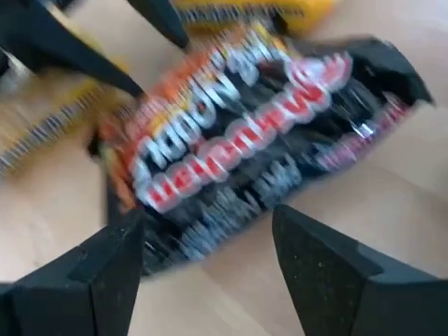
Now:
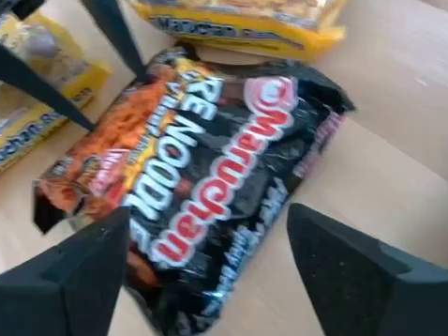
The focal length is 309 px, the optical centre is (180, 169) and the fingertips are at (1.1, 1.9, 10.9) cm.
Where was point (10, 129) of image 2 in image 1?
[34, 120]
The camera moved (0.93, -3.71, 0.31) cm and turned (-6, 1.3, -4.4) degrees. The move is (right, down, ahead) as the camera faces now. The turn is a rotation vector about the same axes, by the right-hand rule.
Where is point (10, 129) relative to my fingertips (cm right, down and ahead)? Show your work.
In image 1: (34, 120)
Lens distortion: small
With the camera's turn undone = (34, 120) rotated by (6, -1.3, 4.4) degrees = (27, 74)
Shift in y = 74 − 129 = -55 px
Pixels from centre = 74 − 169 = -95 px
Depth = (focal length × move down − pixels from centre × move ahead) / shift = (309 × (-3.71) − (-95) × 0.31) / (-55) = (-1146.39 − (-29.45)) / (-55) = -1116.94 / (-55) = 20.3 cm
Right of the camera = (x − centre x) × depth / focal length = (10 − 180) × 20.3 / 309 = -11.2 cm
Down from the camera = (y − centre y) × depth / focal length = (129 − 169) × 20.3 / 309 = -2.6 cm
Offset = (right, down, depth) − fingertips = (-11.2, -2.6, 20.3) − (1.1, 1.9, 10.9) = (-12.3, -4.5, 9.4) cm
Between the fingers? no
